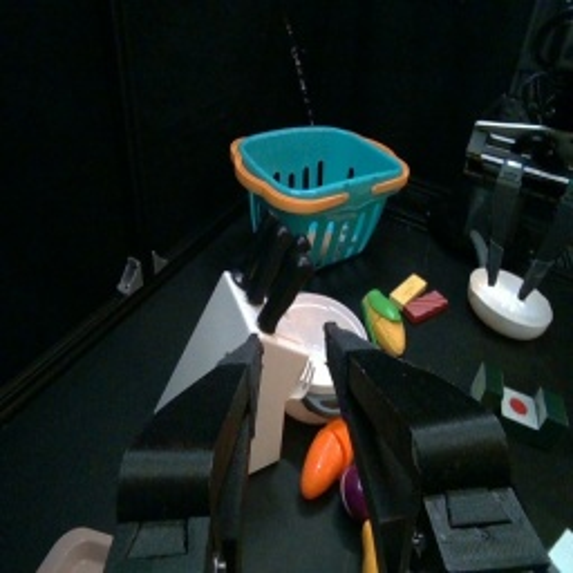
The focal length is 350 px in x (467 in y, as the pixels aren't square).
Checking the sushi cube near (520, 406) against the white wedge near (213, 343), the one with less depth is the white wedge.
The camera depth at the spot at (242, 99) is 27.2 inches.
Of the spot at (72, 352) and the spot at (186, 204), the shallower in depth is the spot at (72, 352).
The camera is separated from the spot at (361, 34) by 34.5 inches.
